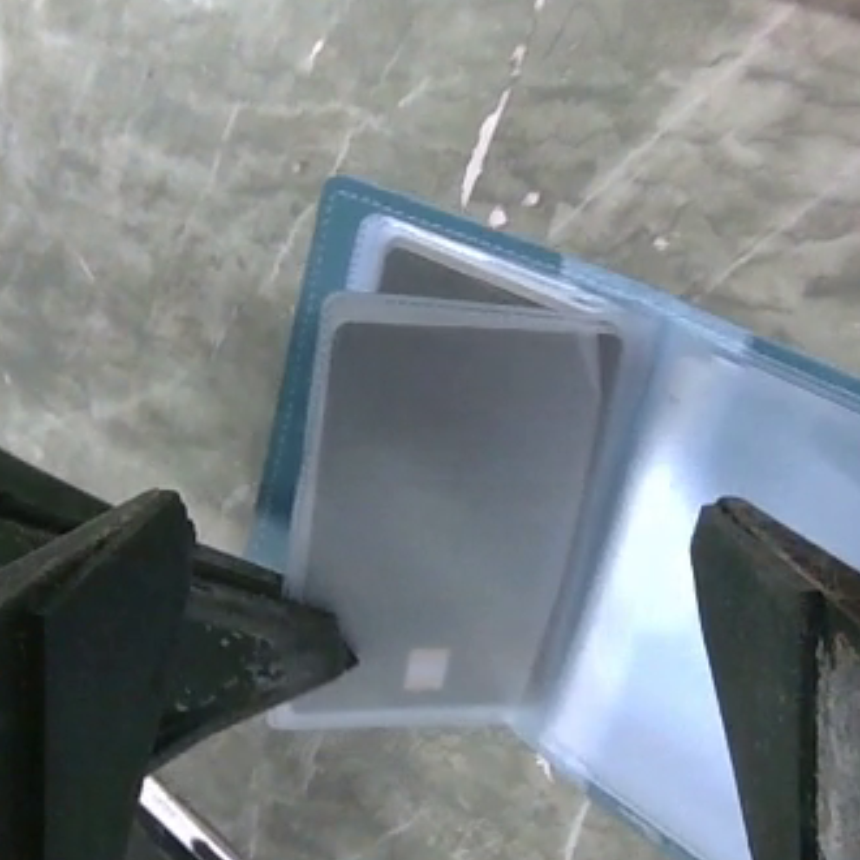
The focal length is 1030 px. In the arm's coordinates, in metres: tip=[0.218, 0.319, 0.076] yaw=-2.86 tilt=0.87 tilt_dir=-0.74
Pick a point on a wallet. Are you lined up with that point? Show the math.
Wallet: at (509, 426)
Spot straight below the gripper: (635, 430)
Offset right in the picture ≈ -0.014 m
Offset up in the picture ≈ 0.003 m
Picture right, in the arm's axes = (cos(yaw), sin(yaw)) = (cos(-2.86), sin(-2.86)) = (-0.961, -0.278)
Picture up, in the arm's axes = (-sin(yaw), cos(yaw)) = (0.278, -0.961)
Move = offset right * picture right + offset up * picture up = -0.014 * (-0.961, -0.278) + 0.003 * (0.278, -0.961) = (0.014, 0.001) m
Goal = tip + move = (0.218, 0.319) + (0.014, 0.001) = (0.232, 0.320) m
Distance to move = sqrt(0.014^2 + 0.001^2) = 0.014 m
Lined up (within 0.02 m)? 0.014 < 0.02, so yes
